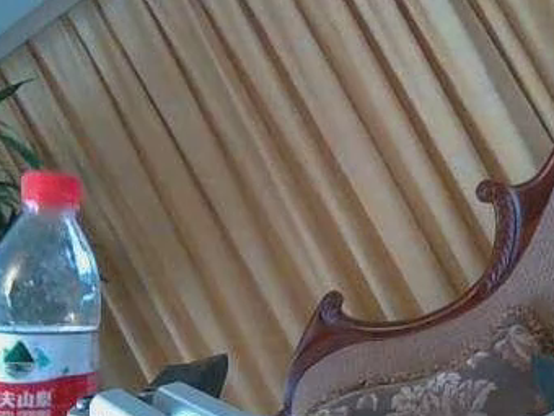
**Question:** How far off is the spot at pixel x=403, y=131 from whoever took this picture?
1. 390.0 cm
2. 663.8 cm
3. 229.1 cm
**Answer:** 3. 229.1 cm

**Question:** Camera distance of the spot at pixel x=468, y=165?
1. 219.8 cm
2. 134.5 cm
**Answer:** 1. 219.8 cm

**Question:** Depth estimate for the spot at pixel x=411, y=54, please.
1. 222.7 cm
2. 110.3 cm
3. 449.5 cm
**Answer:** 1. 222.7 cm

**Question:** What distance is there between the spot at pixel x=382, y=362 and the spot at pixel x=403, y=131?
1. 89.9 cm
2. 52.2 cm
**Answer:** 1. 89.9 cm

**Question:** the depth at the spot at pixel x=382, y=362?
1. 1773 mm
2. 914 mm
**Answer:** 1. 1773 mm

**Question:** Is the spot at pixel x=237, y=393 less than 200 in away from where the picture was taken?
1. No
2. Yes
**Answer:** 2. Yes

